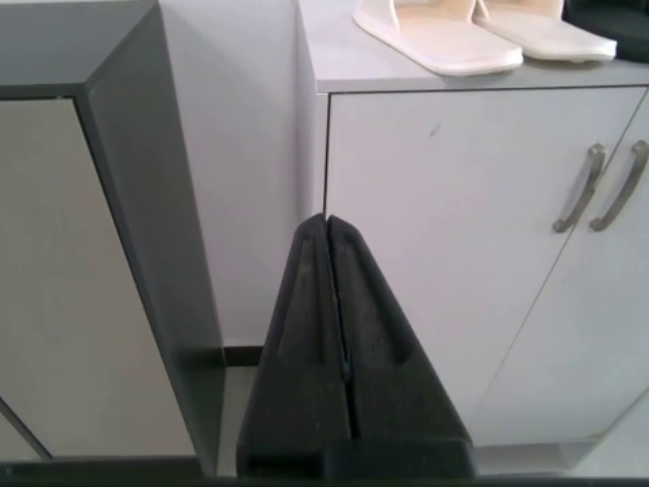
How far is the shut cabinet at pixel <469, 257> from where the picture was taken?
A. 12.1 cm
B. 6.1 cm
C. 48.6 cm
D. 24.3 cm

C

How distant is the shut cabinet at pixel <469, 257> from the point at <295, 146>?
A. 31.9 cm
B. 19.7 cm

A

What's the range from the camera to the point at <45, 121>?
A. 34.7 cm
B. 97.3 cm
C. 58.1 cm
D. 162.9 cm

A

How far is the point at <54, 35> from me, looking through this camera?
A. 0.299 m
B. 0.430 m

B

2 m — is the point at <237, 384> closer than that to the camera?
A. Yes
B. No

A

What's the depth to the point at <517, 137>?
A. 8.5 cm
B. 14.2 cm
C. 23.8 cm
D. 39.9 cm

D

